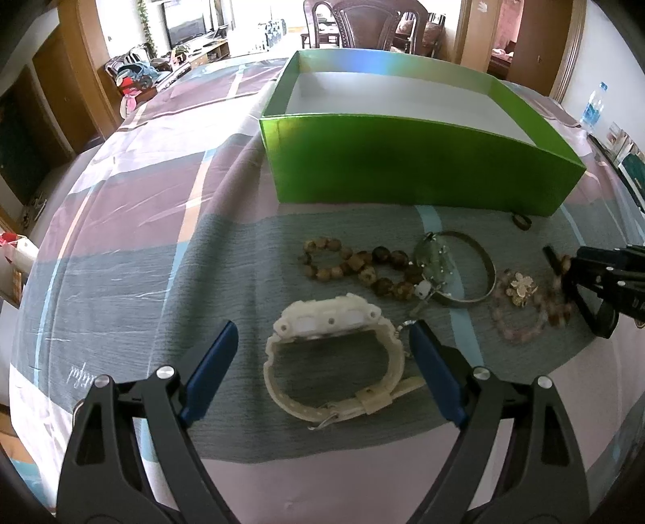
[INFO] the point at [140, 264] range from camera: 6 in
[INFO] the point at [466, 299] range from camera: 5 in
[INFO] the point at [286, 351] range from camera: 5 in
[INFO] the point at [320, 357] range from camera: 5 in
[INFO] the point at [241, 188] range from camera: 7 in
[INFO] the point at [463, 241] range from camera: 6 in
